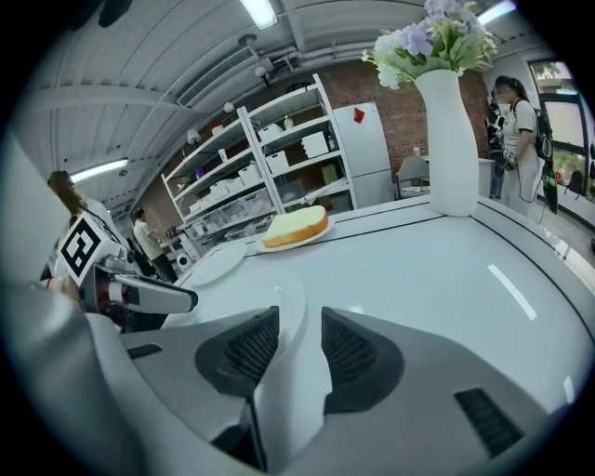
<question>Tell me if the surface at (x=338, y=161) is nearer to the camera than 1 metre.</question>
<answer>No</answer>
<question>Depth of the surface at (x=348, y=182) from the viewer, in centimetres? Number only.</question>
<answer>165.7</answer>
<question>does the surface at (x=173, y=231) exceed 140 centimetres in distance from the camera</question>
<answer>Yes</answer>
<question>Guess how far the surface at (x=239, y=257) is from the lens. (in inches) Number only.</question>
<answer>11.2</answer>
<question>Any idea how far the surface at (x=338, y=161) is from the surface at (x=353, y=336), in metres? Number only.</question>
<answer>2.338</answer>
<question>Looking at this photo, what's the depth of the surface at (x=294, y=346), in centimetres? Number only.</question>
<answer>10.4</answer>
